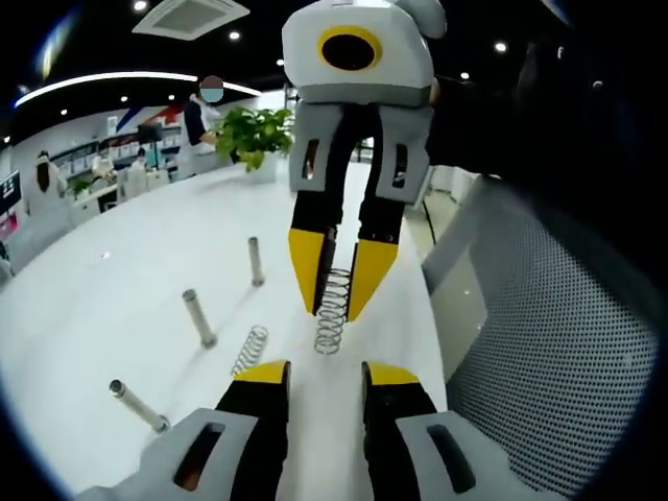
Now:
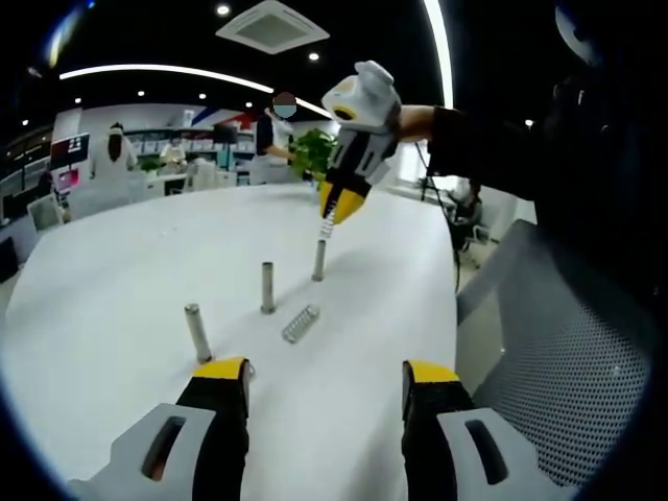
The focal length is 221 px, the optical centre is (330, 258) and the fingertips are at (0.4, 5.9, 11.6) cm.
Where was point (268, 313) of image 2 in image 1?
[211, 346]
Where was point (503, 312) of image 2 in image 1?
[481, 279]
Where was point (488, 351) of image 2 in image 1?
[466, 325]
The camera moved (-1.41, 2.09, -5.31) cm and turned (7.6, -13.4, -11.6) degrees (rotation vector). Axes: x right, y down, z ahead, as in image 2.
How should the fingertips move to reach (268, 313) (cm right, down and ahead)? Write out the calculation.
Same point in image 1: (211, 346)
Lens distortion: too large to triangulate
Depth by eye ≈ 23.1 cm
Right of the camera ≈ -6.7 cm
Down from the camera ≈ 6.0 cm
Offset = (right, down, depth) − fingertips = (-6.7, 6.0, 23.1) − (0.4, 5.9, 11.6) = (-7.1, 0.1, 11.5) cm
Would the fingertips close on that exact spot? no
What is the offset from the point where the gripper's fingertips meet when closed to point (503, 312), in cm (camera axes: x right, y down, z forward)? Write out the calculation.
Same point in image 1: (481, 279)
Lens distortion: too large to triangulate
Depth by eye ≈ 20.4 cm
Right of the camera ≈ 21.3 cm
Down from the camera ≈ 6.6 cm
Offset = (right, down, depth) − fingertips = (21.3, 6.6, 20.4) − (0.4, 5.9, 11.6) = (20.9, 0.7, 8.8) cm
Would the fingertips close on that exact spot? no
